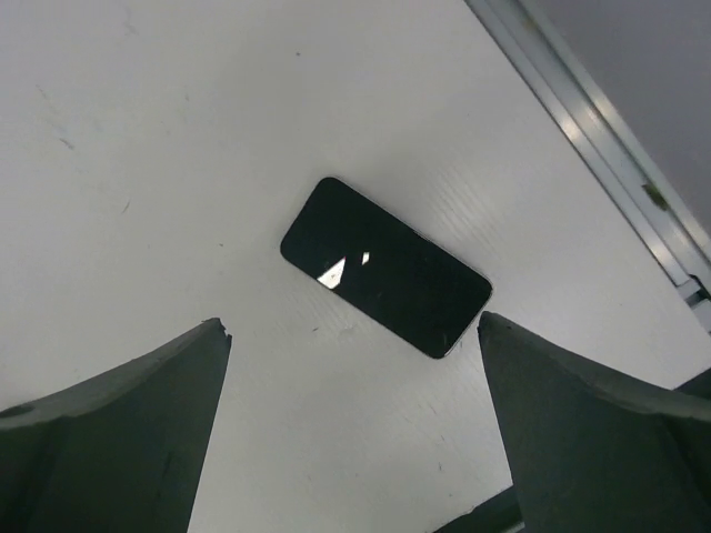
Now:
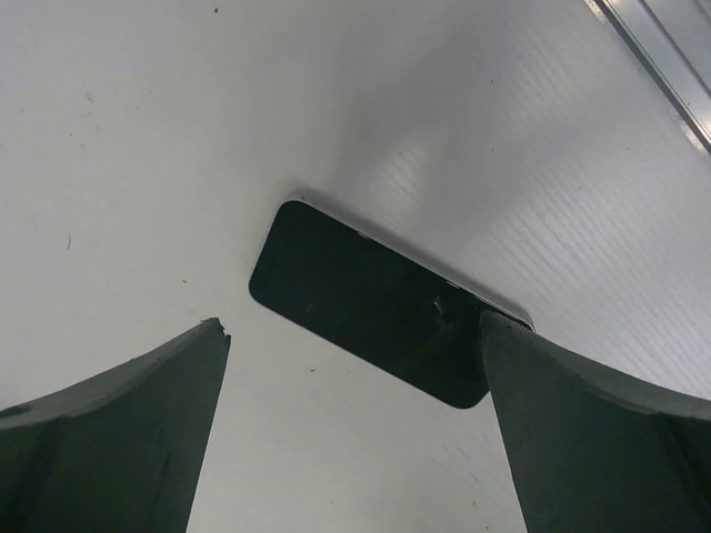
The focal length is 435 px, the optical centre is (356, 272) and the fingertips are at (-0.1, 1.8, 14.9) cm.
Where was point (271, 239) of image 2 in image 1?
[307, 207]
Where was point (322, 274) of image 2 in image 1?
[343, 237]
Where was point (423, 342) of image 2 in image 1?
[412, 293]
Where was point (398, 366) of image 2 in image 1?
[389, 316]
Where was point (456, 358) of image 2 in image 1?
[436, 306]
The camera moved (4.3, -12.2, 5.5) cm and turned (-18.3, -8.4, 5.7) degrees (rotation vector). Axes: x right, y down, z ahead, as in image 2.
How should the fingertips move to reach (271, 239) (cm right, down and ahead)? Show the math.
In image 1: (307, 207)
Lens distortion: small
Without the rotation = (307, 207) rotated by (18.3, 8.4, -5.7) degrees = (355, 56)
Disparity in y = 56 - 239 = -183 px
Pixels from centre = 56 - 272 = -216 px
Depth = (focal length * move down - pixels from centre * move ahead) / disparity = (435 * (-12.2) - (-216) * 5.5) / (-183) = (-5307 - (-1188)) / (-183) = -4119 / (-183) = 22.5 cm
Right of the camera = (x - centre x) * depth / focal length = (271 - 356) * 22.5 / 435 = -4.4 cm
Down from the camera = (y - centre y) * depth / focal length = (239 - 272) * 22.5 / 435 = -1.7 cm
Offset = (right, down, depth) - fingertips = (-4.4, -1.7, 22.5) - (-0.1, 1.8, 14.9) = (-4.3, -3.5, 7.6) cm
Between the fingers? no
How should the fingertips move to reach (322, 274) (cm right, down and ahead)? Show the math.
In image 1: (343, 237)
Lens distortion: small
Without the rotation = (343, 237) rotated by (18.3, 8.4, -5.7) degrees = (398, 86)
Disparity in y = 86 - 274 = -188 px
Pixels from centre = 86 - 272 = -186 px
Depth = (focal length * move down - pixels from centre * move ahead) / disparity = (435 * (-12.2) - (-186) * 5.5) / (-188) = (-5307 - (-1023)) / (-188) = -4284 / (-188) = 22.8 cm
Right of the camera = (x - centre x) * depth / focal length = (322 - 356) * 22.8 / 435 = -1.8 cm
Down from the camera = (y - centre y) * depth / focal length = (274 - 272) * 22.8 / 435 = 0.1 cm
Offset = (right, down, depth) - fingertips = (-1.8, 0.1, 22.8) - (-0.1, 1.8, 14.9) = (-1.7, -1.7, 7.9) cm
Between the fingers? no
